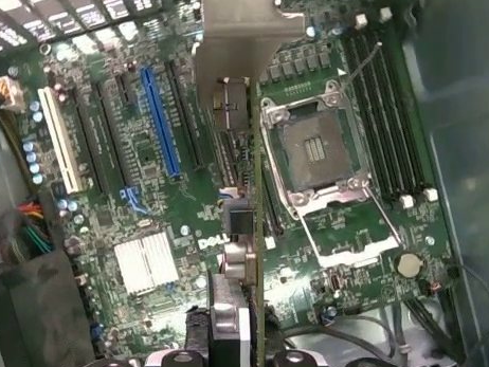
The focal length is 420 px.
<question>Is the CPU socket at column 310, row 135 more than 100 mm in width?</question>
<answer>No</answer>
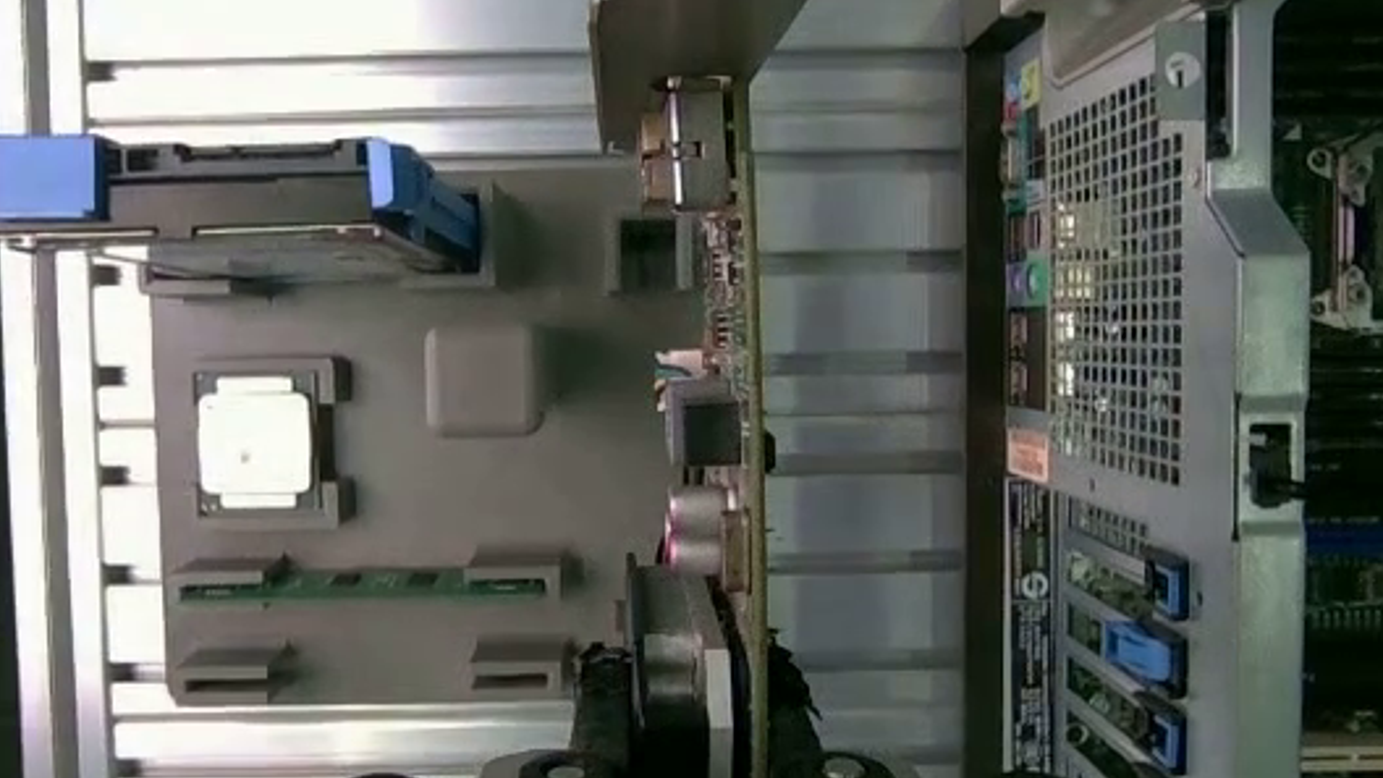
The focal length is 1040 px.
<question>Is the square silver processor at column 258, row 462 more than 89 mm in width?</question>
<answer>No</answer>
